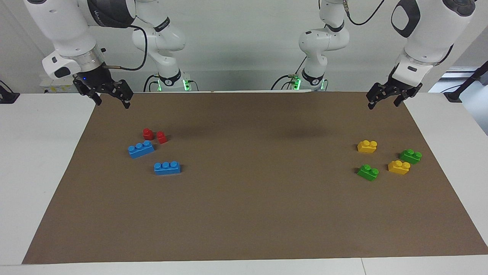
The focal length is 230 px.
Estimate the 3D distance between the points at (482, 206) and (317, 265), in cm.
72.1
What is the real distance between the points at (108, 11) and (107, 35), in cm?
132.5
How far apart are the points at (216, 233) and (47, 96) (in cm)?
112.2
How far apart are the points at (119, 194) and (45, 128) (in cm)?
53.9
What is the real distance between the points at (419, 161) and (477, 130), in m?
0.426
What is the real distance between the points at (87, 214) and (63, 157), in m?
0.311
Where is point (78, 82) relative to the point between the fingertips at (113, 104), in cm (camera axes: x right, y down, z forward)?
-5.3, -5.1, -8.1
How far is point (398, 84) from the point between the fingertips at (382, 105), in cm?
13.2
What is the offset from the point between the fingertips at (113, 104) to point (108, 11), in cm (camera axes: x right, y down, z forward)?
10.3, -18.2, -20.6
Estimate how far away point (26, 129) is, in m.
1.073
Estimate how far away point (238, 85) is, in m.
2.047
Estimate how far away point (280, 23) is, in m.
1.609
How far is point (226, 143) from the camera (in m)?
1.055
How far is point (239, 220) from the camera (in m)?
0.857
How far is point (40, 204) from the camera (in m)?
0.877
